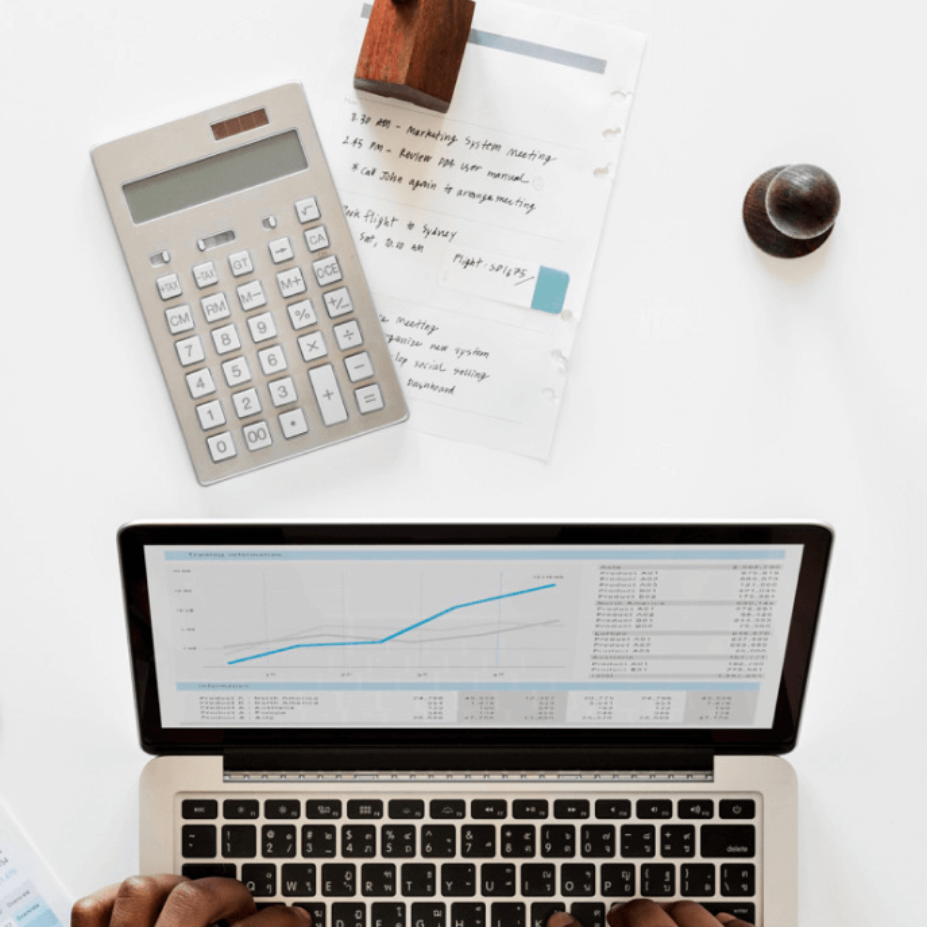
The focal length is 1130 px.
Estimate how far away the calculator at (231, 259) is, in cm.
74.9
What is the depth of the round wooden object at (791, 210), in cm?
70.6
